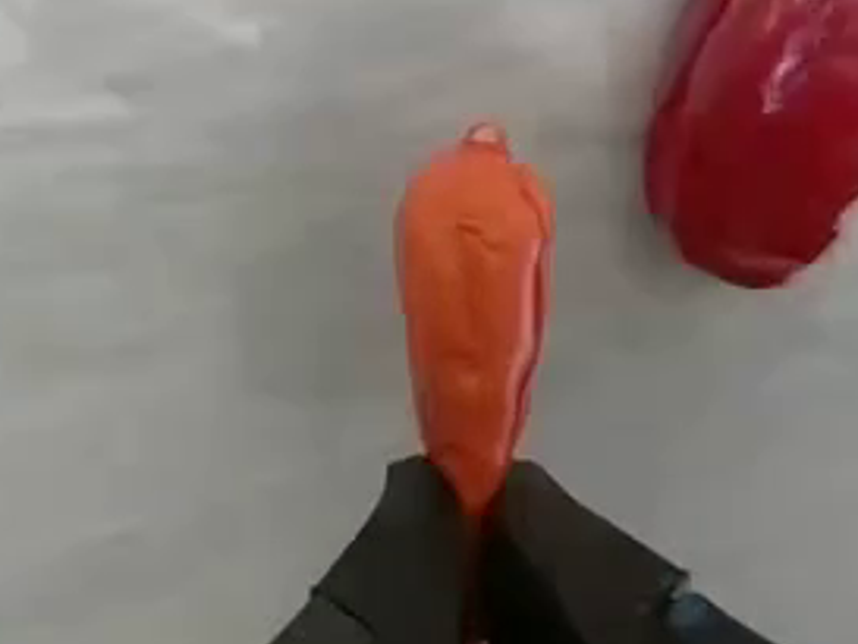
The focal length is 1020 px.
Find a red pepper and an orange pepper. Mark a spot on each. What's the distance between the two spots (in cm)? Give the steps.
Red pepper: pixel (828, 23), depth ≈ 9.6 cm
Orange pepper: pixel (476, 199), depth ≈ 9.4 cm
Gap across the image ≈ 3.8 cm
Depth gap = 9.6 - 9.4 = 0.2 cm
Distance = √(gap across the image² + depth gap²) = √(3.8² + 0.2²) = 3.8 cm
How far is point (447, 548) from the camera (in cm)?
8.1
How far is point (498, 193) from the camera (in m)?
0.094
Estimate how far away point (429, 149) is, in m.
0.122
